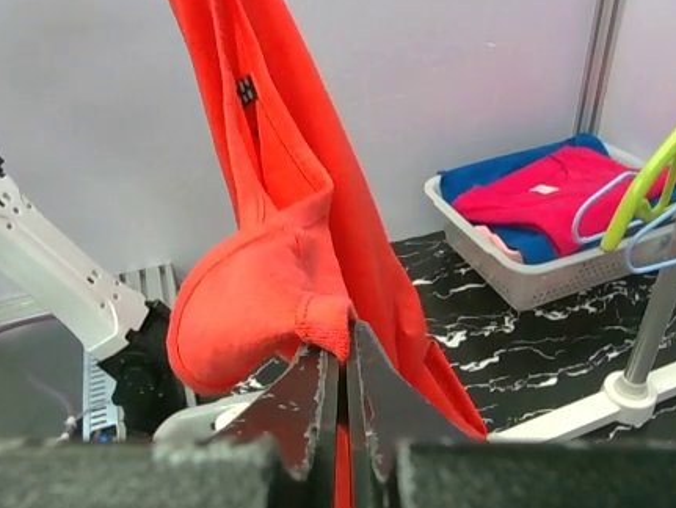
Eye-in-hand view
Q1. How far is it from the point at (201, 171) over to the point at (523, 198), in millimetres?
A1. ~465 millimetres

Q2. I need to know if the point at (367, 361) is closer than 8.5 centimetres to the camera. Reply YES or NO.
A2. NO

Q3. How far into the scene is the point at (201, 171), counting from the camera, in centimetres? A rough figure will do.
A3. ~90 centimetres

